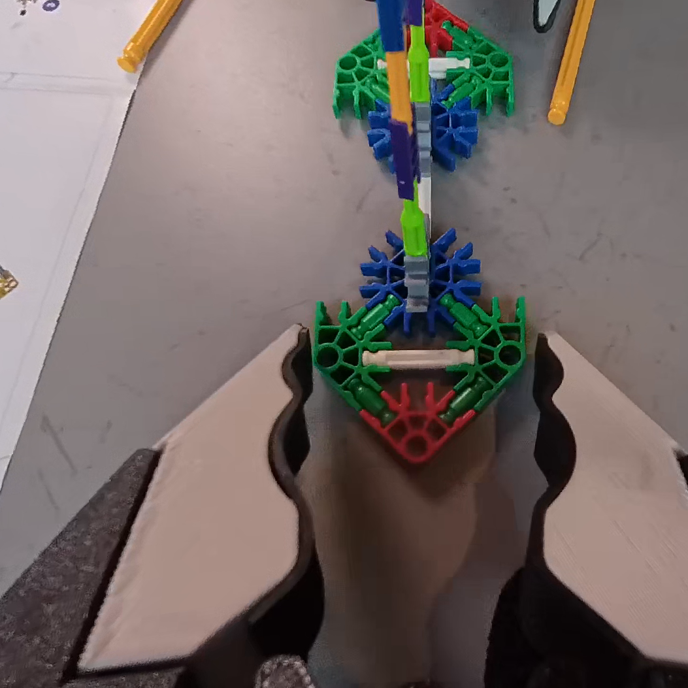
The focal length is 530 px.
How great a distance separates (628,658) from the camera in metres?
0.055

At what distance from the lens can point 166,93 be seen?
220mm

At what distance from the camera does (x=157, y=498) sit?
0.087 meters

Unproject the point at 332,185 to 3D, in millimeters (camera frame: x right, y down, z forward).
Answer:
(-1, -53, 191)

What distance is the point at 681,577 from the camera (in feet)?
0.202

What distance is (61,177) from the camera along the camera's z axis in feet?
0.694

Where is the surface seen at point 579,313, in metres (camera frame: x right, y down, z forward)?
(0.075, -0.009, 0.156)

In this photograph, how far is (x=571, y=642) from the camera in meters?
0.063

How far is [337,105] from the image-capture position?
198 mm

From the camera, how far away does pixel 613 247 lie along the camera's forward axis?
0.163 metres

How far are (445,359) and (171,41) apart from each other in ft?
0.565

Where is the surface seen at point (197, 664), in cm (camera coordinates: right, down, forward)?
(-1.6, 3.8, 6.2)

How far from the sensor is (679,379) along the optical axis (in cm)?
14.2
